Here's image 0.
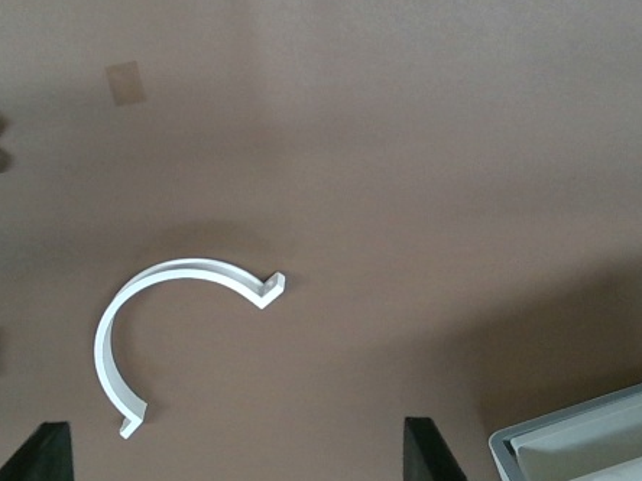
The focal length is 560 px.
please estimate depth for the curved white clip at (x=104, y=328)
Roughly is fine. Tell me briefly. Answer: Close to 0.44 m.
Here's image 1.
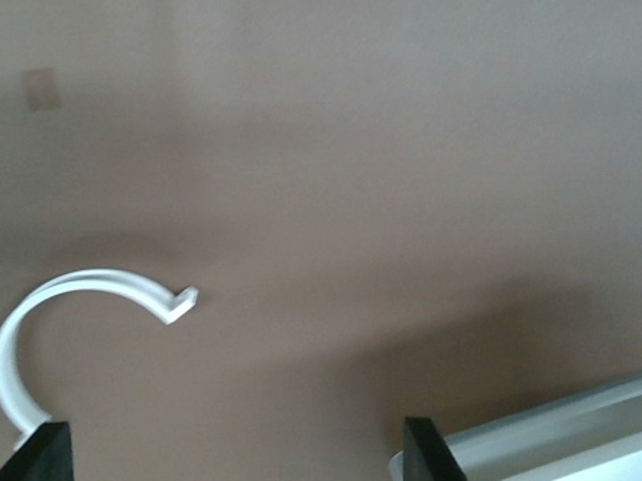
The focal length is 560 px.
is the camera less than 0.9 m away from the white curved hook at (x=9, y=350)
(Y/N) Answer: Y.
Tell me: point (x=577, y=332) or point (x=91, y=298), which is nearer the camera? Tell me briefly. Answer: Point (x=91, y=298), by the look of it.
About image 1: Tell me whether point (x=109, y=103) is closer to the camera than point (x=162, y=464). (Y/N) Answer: Y.
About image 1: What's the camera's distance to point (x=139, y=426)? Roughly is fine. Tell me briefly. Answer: About 0.48 m.
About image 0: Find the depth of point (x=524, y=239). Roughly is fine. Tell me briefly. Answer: 0.47 m from the camera.
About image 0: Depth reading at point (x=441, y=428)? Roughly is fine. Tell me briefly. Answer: Estimated at 0.52 m.
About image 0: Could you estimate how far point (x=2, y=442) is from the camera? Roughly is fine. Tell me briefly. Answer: Roughly 0.49 m from the viewpoint.
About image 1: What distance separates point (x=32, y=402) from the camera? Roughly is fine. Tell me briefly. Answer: Point (x=32, y=402) sits about 0.46 m away.
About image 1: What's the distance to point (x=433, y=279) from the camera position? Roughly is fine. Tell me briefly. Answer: The camera is 0.49 m from point (x=433, y=279).
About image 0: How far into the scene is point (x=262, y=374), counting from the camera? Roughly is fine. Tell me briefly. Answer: 0.49 m from the camera.
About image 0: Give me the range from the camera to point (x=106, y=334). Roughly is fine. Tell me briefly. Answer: Its depth is about 0.44 m.
